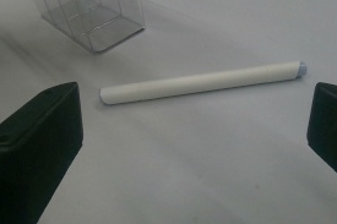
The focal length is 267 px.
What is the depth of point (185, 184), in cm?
14.0
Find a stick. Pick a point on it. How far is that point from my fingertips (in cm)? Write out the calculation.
Where the fingertips would meet: at (187, 92), depth ≈ 11.2 cm
Stick: at (201, 81), depth ≈ 18.4 cm
Forward = object depth - fingertip depth = 18.4 - 11.2 = 7.2 cm
Right of the fingertips ≈ 1.6 cm
Down from the fingertips ≈ -0.3 cm
Total distance = √(forward² + right² + down²) = √(7.2² + 1.6² + (-0.3)²) = 7.4 cm
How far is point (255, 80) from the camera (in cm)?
18.6
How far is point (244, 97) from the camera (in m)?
0.185
